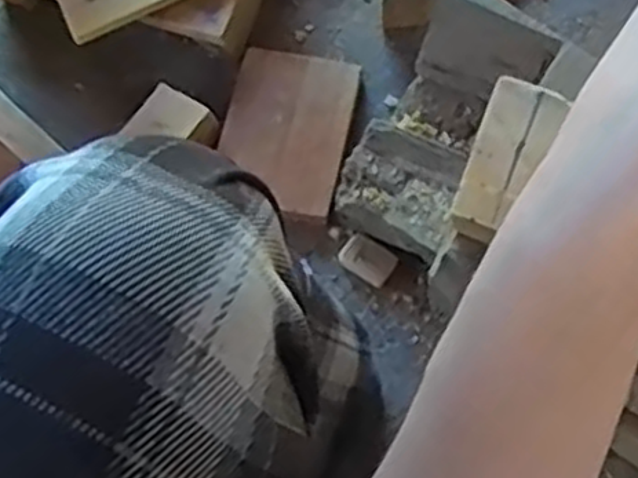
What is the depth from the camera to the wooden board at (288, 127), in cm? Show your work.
Edges: (337, 59), (293, 224)
Actual span across the line of sight ≈ 14.8 cm
Span in pixels = √((337 - 293)² + (224 - 59)²) = 171 px
Focal length ≈ 910 px
Depth = focal length × actual span / span in pixels = 910 × 14.8 / 171 = 78.8 cm
